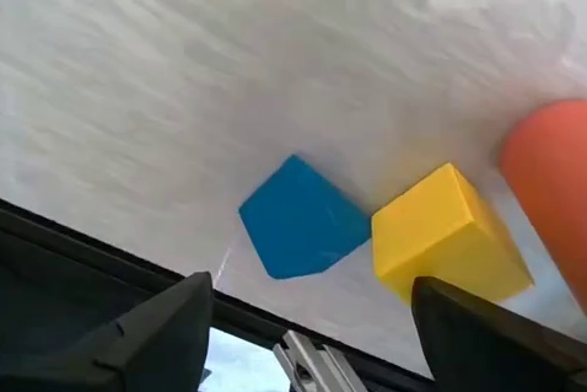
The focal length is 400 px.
Tapping the yellow block at x=450, y=235 on its right edge sends it which way, toward the centre or away from the centre of the image?

toward the centre

Measuring how far the yellow block at x=450, y=235 is from the blue block at x=301, y=220, with the tape's end hooked on the blue block at x=301, y=220, which way does the tape run across the photo: right or left?

right

